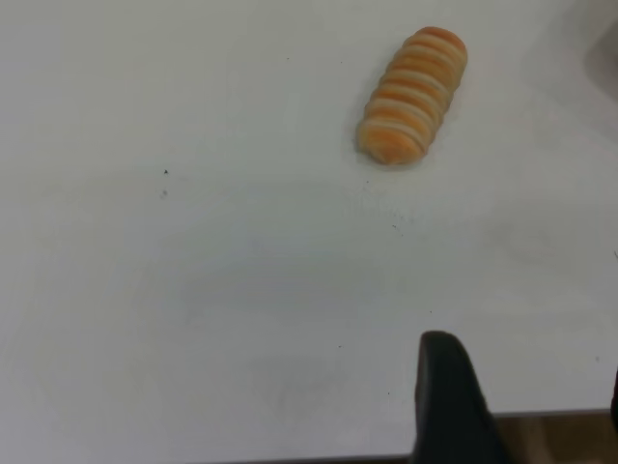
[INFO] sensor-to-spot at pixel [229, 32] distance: 57 cm.
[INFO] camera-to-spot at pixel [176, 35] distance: 57 cm.
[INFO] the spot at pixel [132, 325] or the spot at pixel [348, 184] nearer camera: The spot at pixel [132, 325].
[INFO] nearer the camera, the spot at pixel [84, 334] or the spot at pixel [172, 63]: The spot at pixel [84, 334].
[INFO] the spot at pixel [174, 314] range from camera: 44 cm.
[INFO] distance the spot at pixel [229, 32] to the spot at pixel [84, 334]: 32 cm.
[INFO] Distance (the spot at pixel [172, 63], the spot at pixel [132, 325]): 25 cm.
